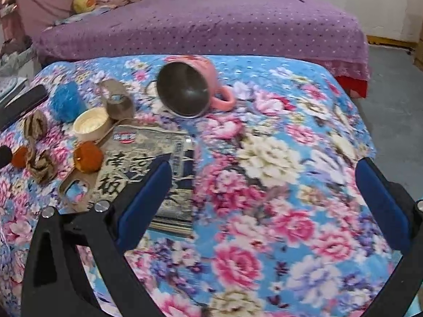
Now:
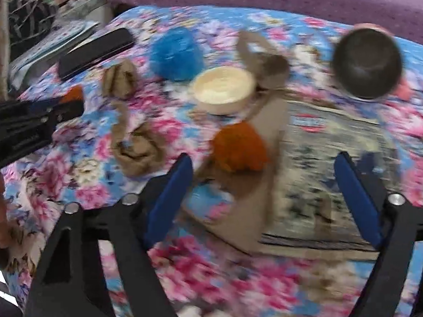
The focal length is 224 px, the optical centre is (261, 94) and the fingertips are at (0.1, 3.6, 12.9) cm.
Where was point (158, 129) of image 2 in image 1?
[56, 155]
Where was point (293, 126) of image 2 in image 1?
[115, 140]
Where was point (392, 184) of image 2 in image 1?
[180, 175]
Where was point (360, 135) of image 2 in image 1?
[161, 142]
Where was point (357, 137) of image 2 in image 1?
[158, 144]
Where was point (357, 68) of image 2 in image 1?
[174, 94]
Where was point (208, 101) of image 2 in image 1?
[82, 133]
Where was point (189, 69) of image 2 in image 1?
[75, 113]
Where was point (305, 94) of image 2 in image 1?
[144, 119]
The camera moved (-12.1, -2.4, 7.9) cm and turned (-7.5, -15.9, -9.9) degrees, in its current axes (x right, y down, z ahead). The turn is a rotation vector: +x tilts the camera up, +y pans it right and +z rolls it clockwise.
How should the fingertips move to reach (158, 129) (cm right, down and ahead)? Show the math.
In image 1: (56, 155)
Lens distortion: too large to triangulate
Depth ≈ 18.6 cm
Right of the camera ≈ -9.4 cm
Down from the camera ≈ 3.2 cm
From the fingertips = (right, down, depth) - fingertips = (-9.4, 3.2, 18.6) - (0.1, 3.6, 12.9) = (-9.5, -0.4, 5.7) cm
Is that point where the fingertips would close? no
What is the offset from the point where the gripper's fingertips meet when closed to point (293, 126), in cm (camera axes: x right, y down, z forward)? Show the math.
In image 1: (115, 140)
Lens distortion: too large to triangulate
Depth ≈ 15.5 cm
Right of the camera = (x - centre x) × depth / focal length = (293 - 261) × 15.5 / 224 = 2.2 cm
Down from the camera = (y - centre y) × depth / focal length = (126 - 94) × 15.5 / 224 = 2.2 cm
From the fingertips = (right, down, depth) - fingertips = (2.2, 2.2, 15.5) - (0.1, 3.6, 12.9) = (2.1, -1.4, 2.6) cm
Is that point where the fingertips would close? no
